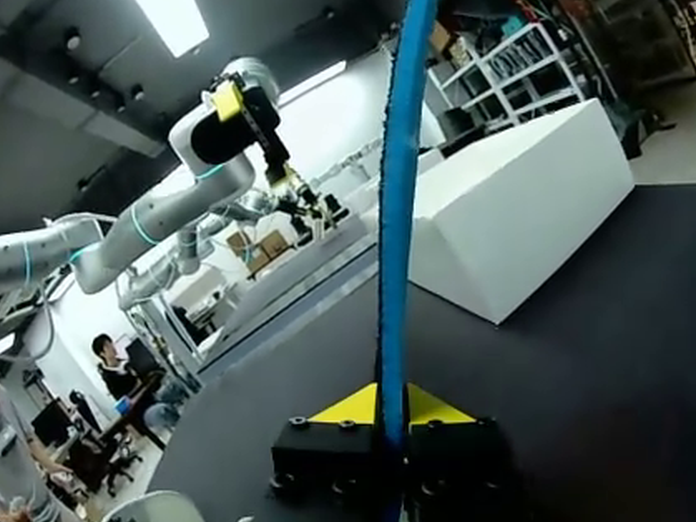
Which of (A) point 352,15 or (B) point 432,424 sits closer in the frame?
(B) point 432,424

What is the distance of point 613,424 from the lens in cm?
15.7

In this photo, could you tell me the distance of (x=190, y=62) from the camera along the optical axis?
3.42 metres

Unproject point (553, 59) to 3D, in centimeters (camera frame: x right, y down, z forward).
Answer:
(175.3, -180.6, 230.4)

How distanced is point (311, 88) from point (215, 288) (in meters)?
3.05

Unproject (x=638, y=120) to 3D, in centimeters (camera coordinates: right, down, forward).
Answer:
(252.4, -126.9, 210.3)

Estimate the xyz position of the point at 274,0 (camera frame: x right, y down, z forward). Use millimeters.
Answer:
(-973, -3020, 3213)

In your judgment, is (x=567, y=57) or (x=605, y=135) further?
(x=567, y=57)

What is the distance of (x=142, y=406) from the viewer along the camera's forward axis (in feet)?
5.28

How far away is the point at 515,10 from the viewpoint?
2.27 metres

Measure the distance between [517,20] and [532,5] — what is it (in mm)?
246

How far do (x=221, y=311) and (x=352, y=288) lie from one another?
12.597 ft

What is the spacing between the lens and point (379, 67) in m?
4.55

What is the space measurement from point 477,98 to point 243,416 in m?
4.42

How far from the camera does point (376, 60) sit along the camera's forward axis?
178.85 inches

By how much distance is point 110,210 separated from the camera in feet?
14.11

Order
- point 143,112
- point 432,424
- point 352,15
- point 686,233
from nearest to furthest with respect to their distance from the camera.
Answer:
point 432,424 < point 686,233 < point 143,112 < point 352,15

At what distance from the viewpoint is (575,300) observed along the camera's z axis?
0.943ft

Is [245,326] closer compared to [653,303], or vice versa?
[653,303]

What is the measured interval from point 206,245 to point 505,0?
3.19 meters

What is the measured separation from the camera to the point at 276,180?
1.181 feet

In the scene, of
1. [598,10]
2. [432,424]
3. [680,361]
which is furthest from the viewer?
[598,10]

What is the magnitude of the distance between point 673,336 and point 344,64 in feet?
16.78
